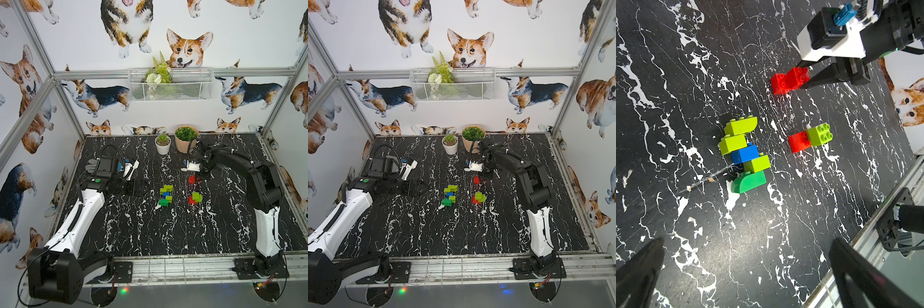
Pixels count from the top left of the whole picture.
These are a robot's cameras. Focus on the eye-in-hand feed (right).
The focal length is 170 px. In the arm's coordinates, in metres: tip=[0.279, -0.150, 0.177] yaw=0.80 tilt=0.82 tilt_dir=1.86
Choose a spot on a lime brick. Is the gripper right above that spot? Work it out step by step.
Lime brick: pixel (810, 137)
Going straight down, the gripper lands at: (693, 214)
Error right in the picture ≈ 0.193 m
Error up in the picture ≈ 0.120 m
Picture right, in the arm's axes = (cos(yaw), sin(yaw)) = (cos(0.80), sin(0.80)) = (0.697, 0.717)
Picture up, in the arm's axes = (-sin(yaw), cos(yaw)) = (-0.717, 0.697)
Move = error right · picture right + error up · picture up = 0.193 · (0.697, 0.717) + 0.120 · (-0.717, 0.697) = (0.048, 0.222) m
Goal = tip + move = (0.279, -0.150) + (0.048, 0.222) = (0.327, 0.072) m
Distance to move = √(0.048² + 0.222²) = 0.227 m
Lined up (within 0.02 m)? 0.227 ≥ 0.02, so no
